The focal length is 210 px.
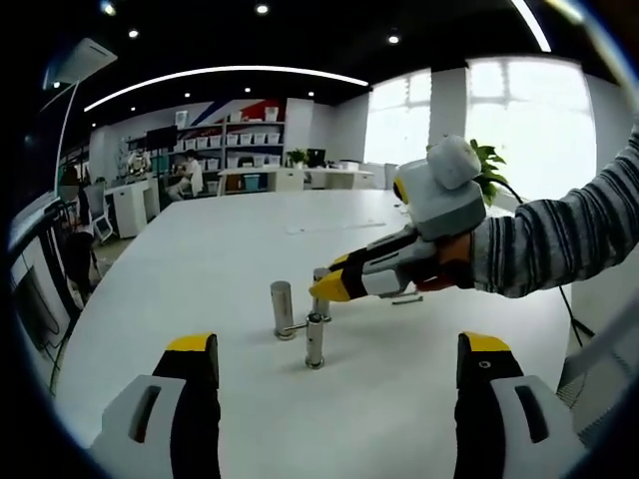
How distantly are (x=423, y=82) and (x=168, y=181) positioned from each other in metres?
5.502

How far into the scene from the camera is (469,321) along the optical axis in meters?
0.237

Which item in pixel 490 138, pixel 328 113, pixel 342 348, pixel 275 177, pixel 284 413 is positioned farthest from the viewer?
pixel 328 113

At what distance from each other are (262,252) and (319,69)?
5118mm

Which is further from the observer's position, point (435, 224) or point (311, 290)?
point (311, 290)

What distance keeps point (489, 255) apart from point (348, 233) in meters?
0.409

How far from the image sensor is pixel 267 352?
188 mm

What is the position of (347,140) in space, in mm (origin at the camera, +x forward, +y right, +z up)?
(4932, 382, 2660)

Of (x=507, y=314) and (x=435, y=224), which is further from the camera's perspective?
(x=507, y=314)

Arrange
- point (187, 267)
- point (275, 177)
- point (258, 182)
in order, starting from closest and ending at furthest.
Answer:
point (187, 267) < point (275, 177) < point (258, 182)

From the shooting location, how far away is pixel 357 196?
105.0 centimetres

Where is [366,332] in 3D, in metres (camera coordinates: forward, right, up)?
(0.227, 0.039, -0.102)

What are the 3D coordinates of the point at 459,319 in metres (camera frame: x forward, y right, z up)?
(0.243, 0.176, -0.105)

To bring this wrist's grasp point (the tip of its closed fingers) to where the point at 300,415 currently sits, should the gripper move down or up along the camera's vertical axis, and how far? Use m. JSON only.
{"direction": "down", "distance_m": 0.080}

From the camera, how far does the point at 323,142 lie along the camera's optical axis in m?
5.403

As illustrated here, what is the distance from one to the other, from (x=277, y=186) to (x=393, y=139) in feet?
7.847

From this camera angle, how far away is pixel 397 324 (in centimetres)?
23.9

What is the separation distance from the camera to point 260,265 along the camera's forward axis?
34.8 centimetres

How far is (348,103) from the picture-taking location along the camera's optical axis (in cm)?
466.2

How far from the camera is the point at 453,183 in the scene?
12.9 centimetres

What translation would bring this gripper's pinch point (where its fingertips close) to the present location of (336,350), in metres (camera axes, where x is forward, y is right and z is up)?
(0.085, 0.001, -0.052)

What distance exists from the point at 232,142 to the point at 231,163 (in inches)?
20.47

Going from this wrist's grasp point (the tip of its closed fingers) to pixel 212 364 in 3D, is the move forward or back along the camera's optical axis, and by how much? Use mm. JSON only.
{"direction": "back", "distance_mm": 44}

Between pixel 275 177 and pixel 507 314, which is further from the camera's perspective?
pixel 275 177

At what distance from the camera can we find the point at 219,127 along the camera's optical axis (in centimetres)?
407.4

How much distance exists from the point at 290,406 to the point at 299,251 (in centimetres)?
30.3

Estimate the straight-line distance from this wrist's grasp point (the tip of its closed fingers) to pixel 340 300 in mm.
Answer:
81
